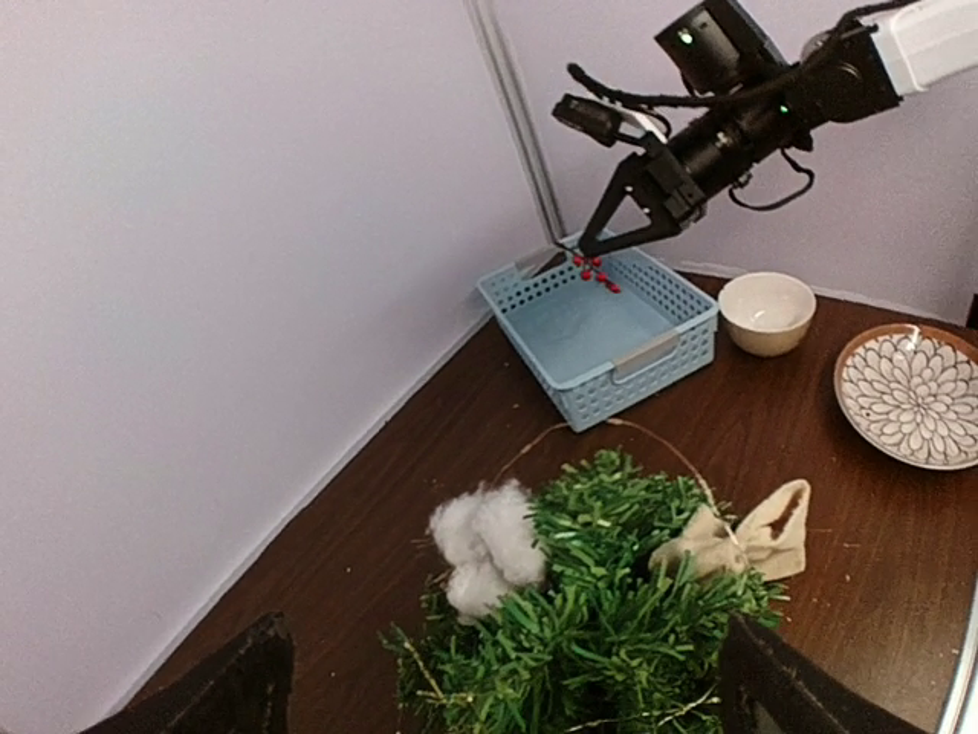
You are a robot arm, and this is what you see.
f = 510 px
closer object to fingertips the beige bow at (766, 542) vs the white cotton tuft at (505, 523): white cotton tuft
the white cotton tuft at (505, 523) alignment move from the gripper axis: left: 0.1 cm; down: 5.0 cm
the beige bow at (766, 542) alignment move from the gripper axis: right: 11.9 cm; down: 6.5 cm
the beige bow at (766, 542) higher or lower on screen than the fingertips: higher
